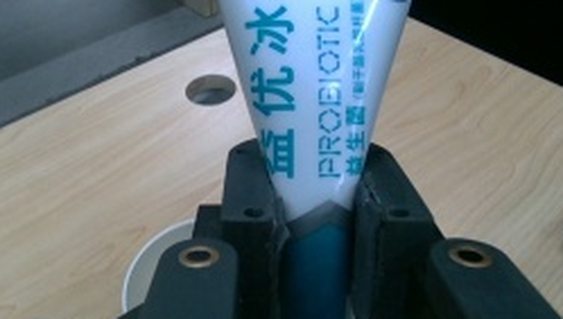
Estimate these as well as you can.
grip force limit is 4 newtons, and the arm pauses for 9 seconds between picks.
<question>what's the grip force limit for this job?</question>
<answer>the grip force limit is 4 newtons.</answer>
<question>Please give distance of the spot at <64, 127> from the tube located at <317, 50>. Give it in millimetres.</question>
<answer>That's roughly 406 mm.</answer>
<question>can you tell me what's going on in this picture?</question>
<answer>a black two-jaw gripper is holding a white and teal tube with chinese writing and the word probiotic on it, above a light wood-look table with a round hole in it.</answer>
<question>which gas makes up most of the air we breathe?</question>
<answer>nitrogen</answer>
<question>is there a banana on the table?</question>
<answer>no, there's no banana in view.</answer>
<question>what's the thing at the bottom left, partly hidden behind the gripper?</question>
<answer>it's a round white container or ring-shaped object, mostly hidden by the gripper.</answer>
